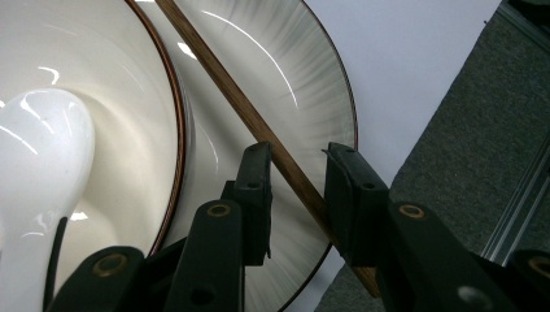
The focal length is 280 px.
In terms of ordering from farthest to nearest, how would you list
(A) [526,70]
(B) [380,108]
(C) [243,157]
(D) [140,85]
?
(A) [526,70] > (B) [380,108] > (D) [140,85] > (C) [243,157]

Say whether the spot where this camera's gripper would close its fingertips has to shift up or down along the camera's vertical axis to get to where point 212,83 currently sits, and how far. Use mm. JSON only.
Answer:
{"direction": "up", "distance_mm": 40}

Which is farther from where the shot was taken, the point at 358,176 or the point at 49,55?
the point at 49,55

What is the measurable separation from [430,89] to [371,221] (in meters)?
0.118

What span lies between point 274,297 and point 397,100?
119mm

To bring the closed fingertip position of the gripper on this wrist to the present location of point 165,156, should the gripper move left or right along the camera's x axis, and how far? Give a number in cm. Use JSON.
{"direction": "left", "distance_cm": 5.4}

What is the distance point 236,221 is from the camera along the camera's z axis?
65 millimetres

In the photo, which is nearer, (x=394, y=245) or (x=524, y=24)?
(x=394, y=245)

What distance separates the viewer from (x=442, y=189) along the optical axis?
0.799 metres

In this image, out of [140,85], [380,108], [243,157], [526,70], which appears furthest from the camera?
[526,70]

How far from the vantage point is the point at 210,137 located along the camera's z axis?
13.1 centimetres

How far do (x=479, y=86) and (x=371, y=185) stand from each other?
0.994 metres

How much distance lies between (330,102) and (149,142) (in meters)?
0.079

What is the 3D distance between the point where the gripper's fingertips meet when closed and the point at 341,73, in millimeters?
47

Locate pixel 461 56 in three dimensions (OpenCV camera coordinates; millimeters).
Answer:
(108, -57, 162)

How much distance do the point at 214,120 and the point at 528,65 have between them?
112.6 centimetres

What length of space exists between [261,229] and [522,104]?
1.098 meters

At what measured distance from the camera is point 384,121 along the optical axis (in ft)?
0.499

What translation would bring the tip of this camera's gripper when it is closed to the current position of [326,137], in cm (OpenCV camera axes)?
(1.4, -1.5, 1.5)

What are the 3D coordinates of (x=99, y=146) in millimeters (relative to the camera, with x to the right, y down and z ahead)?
(-74, -4, 119)

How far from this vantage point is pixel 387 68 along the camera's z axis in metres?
0.156

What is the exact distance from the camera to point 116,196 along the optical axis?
0.118 metres

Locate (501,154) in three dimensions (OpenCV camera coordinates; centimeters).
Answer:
(67.0, -0.5, 82.6)

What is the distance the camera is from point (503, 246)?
79.4cm

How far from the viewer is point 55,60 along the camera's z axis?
110mm

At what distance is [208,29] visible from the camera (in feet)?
0.447

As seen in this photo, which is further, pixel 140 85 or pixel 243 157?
pixel 140 85
